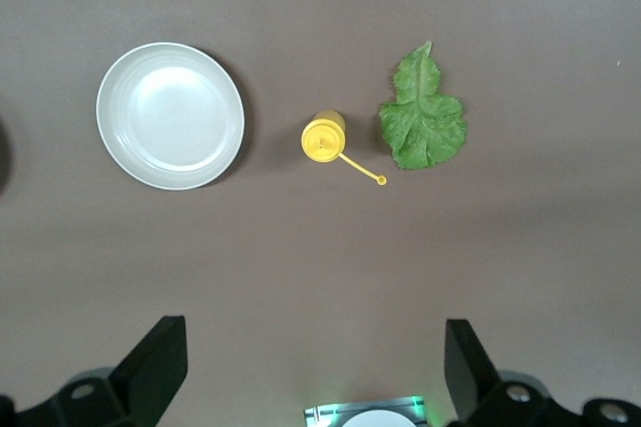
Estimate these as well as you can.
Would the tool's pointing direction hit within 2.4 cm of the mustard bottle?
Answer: No.
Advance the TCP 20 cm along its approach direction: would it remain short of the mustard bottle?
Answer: Yes.
